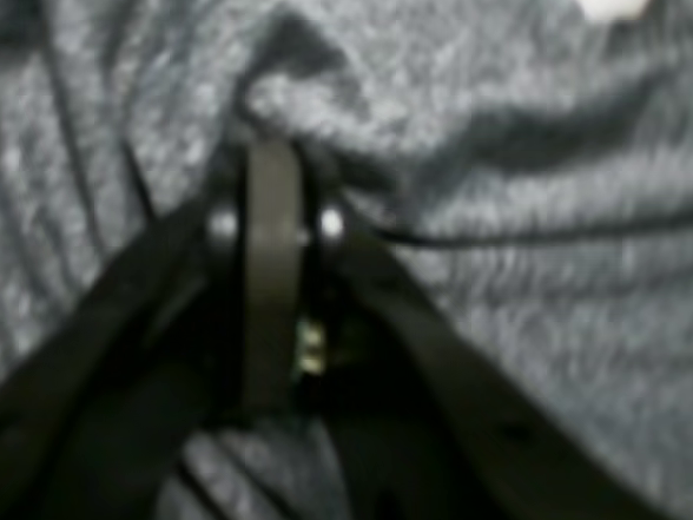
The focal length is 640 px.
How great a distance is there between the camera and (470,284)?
12.3 centimetres

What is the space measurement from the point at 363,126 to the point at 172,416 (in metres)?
0.06

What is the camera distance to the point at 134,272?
0.276ft

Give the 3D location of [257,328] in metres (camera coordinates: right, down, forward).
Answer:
(-0.014, 0.010, 0.096)

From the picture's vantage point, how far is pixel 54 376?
66 mm

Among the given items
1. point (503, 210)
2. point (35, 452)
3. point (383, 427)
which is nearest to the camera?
point (35, 452)

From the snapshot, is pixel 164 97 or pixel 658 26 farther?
pixel 658 26

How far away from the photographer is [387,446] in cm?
8.0

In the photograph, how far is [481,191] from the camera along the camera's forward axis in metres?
0.12

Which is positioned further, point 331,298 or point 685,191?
point 685,191

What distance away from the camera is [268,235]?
9.4cm

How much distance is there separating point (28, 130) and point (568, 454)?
9.0cm

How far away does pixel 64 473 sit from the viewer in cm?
5.9

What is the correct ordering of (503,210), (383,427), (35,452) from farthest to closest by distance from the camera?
1. (503,210)
2. (383,427)
3. (35,452)

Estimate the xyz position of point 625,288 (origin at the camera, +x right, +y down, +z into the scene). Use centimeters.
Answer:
(5.3, 0.5, 13.2)

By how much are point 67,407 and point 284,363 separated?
1.61 inches

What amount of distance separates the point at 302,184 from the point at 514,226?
0.04m

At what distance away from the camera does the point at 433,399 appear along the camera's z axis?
0.07 m

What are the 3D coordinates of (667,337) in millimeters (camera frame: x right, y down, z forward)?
(61, 15, 134)

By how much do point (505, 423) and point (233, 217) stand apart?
0.05 meters

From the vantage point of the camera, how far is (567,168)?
0.13 m

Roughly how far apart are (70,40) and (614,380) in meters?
0.12

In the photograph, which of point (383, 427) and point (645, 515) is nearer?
point (645, 515)
